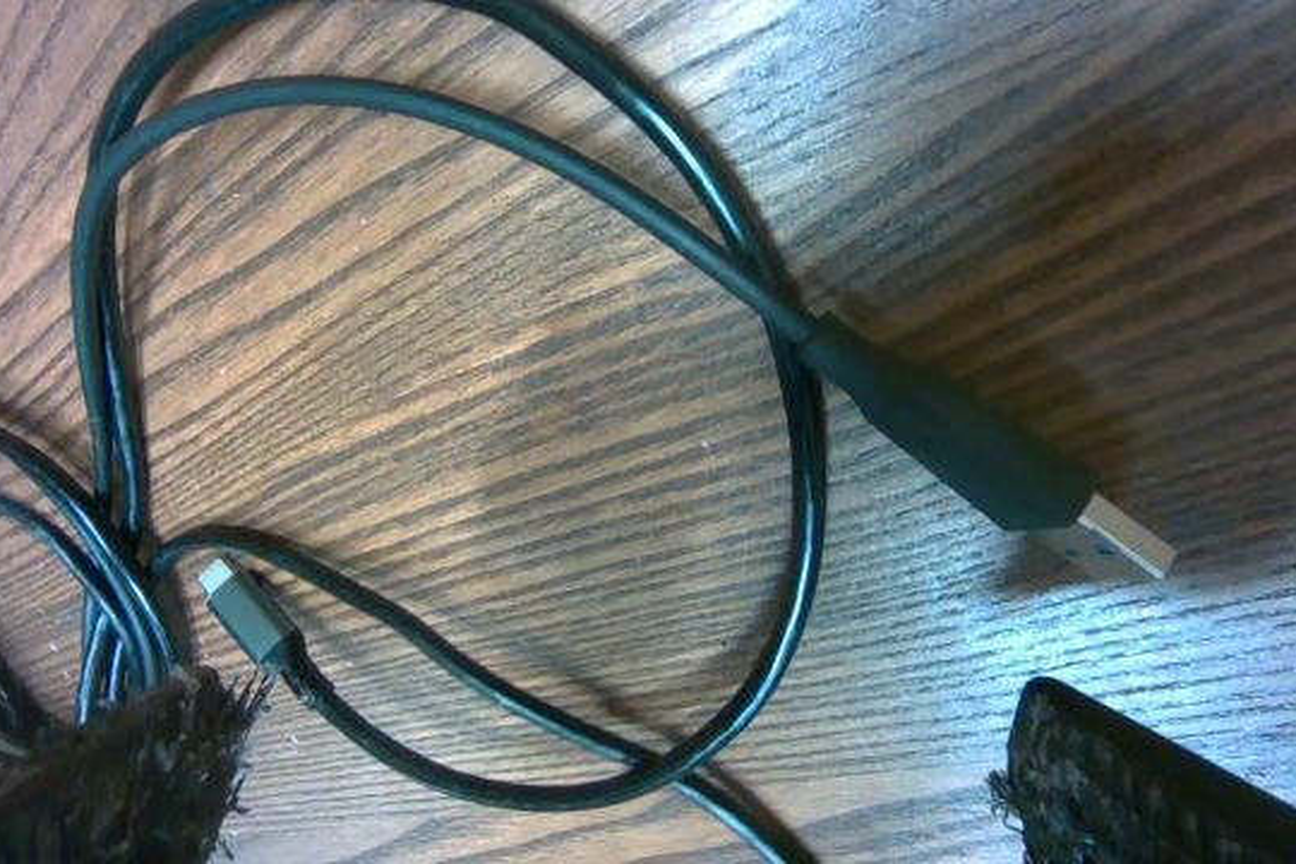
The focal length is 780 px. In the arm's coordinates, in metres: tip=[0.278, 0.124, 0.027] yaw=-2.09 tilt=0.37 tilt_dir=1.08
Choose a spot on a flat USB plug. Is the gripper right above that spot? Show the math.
Flat USB plug: at (992, 462)
Going straight down, the gripper lands at: (722, 551)
Offset right in the picture ≈ 0.035 m
Offset up in the picture ≈ 0.029 m
Picture right, in the arm's axes = (cos(yaw), sin(yaw)) = (cos(-2.09), sin(-2.09)) = (-0.496, -0.868)
Picture up, in the arm's axes = (-sin(yaw), cos(yaw)) = (0.868, -0.496)
Move = offset right × picture right + offset up × picture up = 0.035 × (-0.496, -0.868) + 0.029 × (0.868, -0.496) = (0.008, -0.045) m
Goal = tip + move = (0.278, 0.124) + (0.008, -0.045) = (0.286, 0.079) m
Length of the move = √(0.008² + (-0.045)²) = 0.046 m
Lined up (within 0.02 m)? 0.046 ≥ 0.02, so no
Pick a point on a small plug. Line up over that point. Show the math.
Small plug: at (243, 608)
Going straight down, the gripper lands at: (722, 551)
Offset right in the picture ≈ -0.108 m
Offset up in the picture ≈ -0.039 m
Picture right, in the arm's axes = (cos(yaw), sin(yaw)) = (cos(-2.09), sin(-2.09)) = (-0.496, -0.868)
Picture up, in the arm's axes = (-sin(yaw), cos(yaw)) = (0.868, -0.496)
Move = offset right × picture right + offset up × picture up = -0.108 × (-0.496, -0.868) + (-0.039) × (0.868, -0.496) = (0.020, 0.113) m
Goal = tip + move = (0.278, 0.124) + (0.020, 0.113) = (0.298, 0.237) m
Length of the move = √(0.020² + 0.113²) = 0.115 m
Lined up before moving (within 0.02 m)? 0.115 ≥ 0.02, so no
